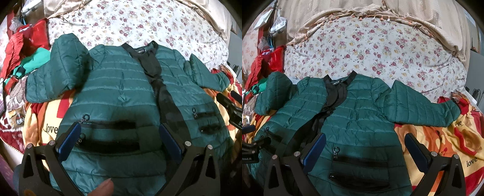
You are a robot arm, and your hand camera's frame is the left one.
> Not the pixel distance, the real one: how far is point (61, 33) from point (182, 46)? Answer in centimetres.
It's about 76.9 cm.
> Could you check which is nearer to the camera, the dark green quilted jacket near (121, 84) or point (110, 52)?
Should be the dark green quilted jacket near (121, 84).
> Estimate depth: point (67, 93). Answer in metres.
0.257 m or so.
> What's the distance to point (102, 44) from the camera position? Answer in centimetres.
Point (102, 44) sits about 35.6 cm away.
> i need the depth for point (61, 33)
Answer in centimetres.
40.6 cm.
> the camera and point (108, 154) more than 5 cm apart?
yep
